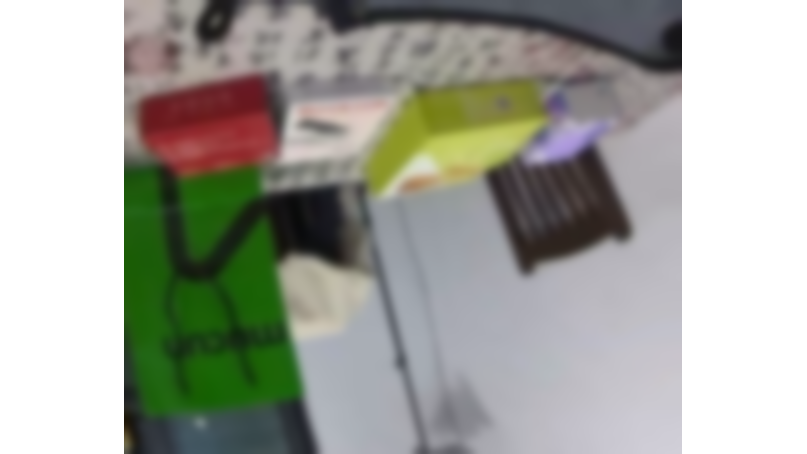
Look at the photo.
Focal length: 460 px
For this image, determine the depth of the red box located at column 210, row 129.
approximately 32.7 cm
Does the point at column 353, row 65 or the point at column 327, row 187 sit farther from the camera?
the point at column 327, row 187
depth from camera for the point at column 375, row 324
approximately 183.1 cm
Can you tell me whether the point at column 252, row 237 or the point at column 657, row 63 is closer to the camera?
the point at column 657, row 63
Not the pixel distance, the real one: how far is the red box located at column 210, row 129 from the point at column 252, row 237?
approximately 16.7 cm
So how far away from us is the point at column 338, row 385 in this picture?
approximately 185.8 cm
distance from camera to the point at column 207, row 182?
approximately 46.2 cm
